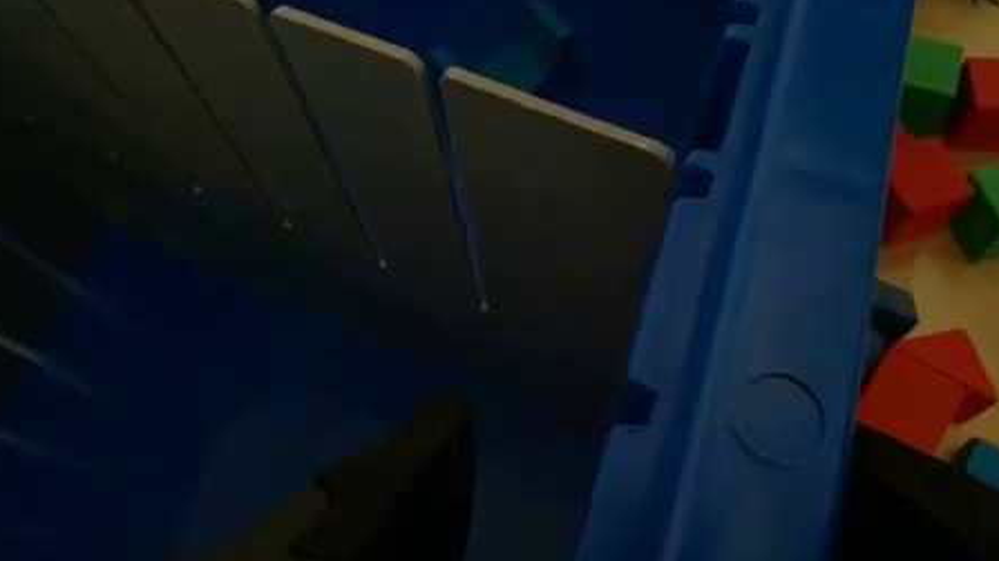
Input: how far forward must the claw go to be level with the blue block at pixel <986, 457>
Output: Along the gripper's pointing direction, the blue block at pixel <986, 457> lies ahead of the fingertips by 12.5 cm.
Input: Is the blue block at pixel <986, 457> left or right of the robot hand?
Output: The lateral correction needed for the blue block at pixel <986, 457> is to the right.
